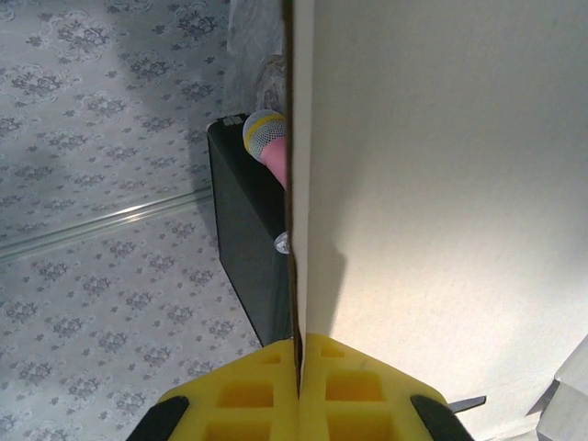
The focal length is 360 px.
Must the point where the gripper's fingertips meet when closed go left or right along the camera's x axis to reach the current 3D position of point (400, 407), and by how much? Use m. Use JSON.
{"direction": "right", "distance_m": 0.017}

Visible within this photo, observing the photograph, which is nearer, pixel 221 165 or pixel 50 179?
pixel 221 165

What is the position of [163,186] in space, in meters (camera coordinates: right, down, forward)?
(-0.277, -0.072, 0.756)

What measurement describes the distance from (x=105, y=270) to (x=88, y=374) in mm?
195

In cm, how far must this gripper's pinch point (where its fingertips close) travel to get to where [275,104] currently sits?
34.2

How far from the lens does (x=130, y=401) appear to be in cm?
64.7

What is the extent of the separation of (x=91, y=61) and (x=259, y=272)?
1.061 feet

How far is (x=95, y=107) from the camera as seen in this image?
19.25 inches

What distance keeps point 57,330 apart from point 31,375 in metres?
0.080

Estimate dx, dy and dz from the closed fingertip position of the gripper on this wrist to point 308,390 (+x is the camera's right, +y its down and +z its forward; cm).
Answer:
(0.1, -0.4, -2.8)

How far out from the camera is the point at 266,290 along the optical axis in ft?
1.348

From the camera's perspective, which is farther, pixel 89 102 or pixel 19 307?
pixel 19 307

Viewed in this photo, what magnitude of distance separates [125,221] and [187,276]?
0.586ft

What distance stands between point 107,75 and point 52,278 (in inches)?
17.73

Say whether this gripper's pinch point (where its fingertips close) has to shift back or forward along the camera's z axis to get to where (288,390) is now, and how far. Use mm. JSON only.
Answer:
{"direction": "back", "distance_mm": 27}

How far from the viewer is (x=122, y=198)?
2.403ft

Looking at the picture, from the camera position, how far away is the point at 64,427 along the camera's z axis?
0.610 meters

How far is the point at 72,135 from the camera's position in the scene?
1.698 ft

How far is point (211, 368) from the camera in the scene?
2.296 ft

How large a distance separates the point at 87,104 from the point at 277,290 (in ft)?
1.189

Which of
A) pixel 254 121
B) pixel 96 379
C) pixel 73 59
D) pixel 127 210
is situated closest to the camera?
pixel 254 121

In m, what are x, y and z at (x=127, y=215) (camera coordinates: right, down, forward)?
(-0.359, -0.012, 0.764)

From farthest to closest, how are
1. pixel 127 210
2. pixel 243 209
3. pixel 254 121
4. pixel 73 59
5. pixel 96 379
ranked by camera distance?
pixel 127 210 → pixel 96 379 → pixel 73 59 → pixel 243 209 → pixel 254 121

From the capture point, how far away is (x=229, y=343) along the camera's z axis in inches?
28.56

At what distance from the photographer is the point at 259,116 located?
353 millimetres

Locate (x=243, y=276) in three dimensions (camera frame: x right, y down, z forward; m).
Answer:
(-0.073, 0.078, 0.505)

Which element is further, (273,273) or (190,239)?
(190,239)
